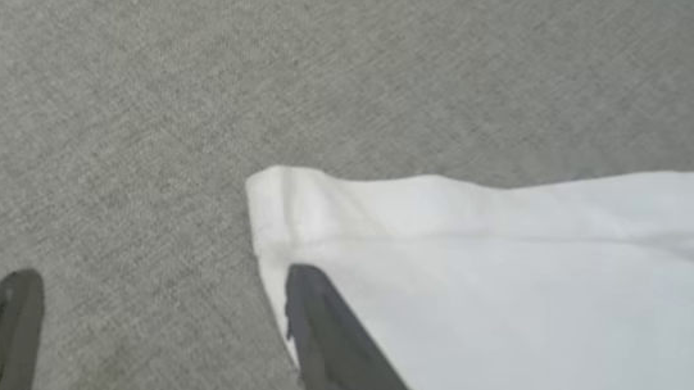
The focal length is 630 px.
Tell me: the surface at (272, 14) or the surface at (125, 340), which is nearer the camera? surface at (125, 340)
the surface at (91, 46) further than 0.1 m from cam Yes
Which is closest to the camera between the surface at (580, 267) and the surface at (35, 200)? surface at (35, 200)
